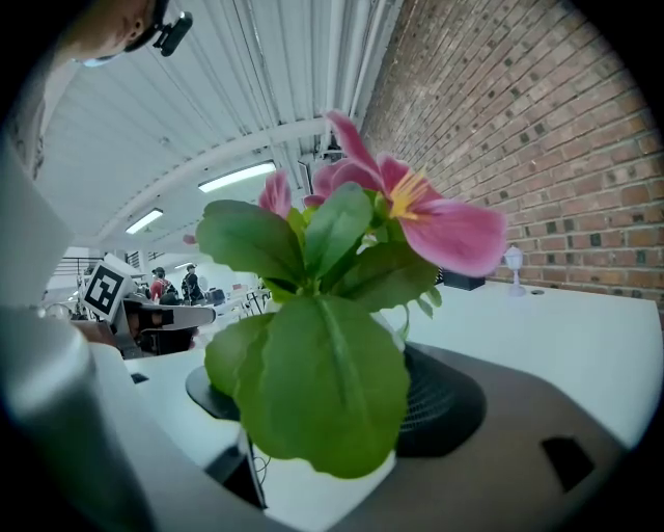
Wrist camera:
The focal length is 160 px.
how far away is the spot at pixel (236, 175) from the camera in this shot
It's about 1.88 m away.
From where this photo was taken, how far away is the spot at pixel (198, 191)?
Looks like 2.38 m.
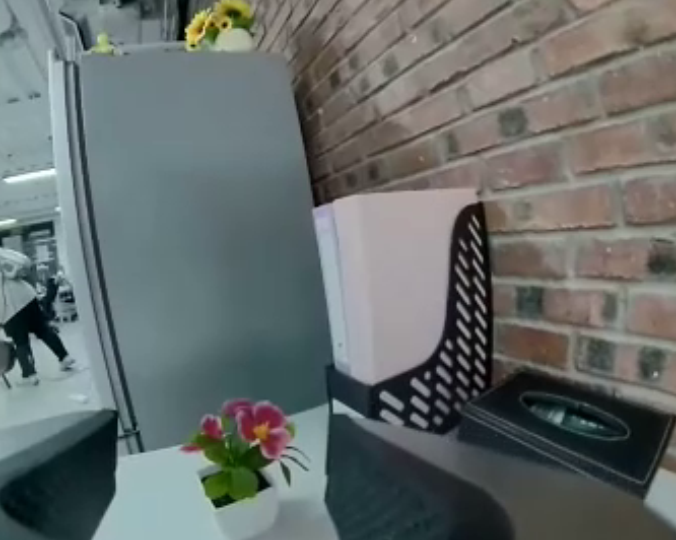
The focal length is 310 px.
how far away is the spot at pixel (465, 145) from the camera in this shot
It's about 0.47 m away.
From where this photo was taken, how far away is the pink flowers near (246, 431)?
Looks like 0.25 m.
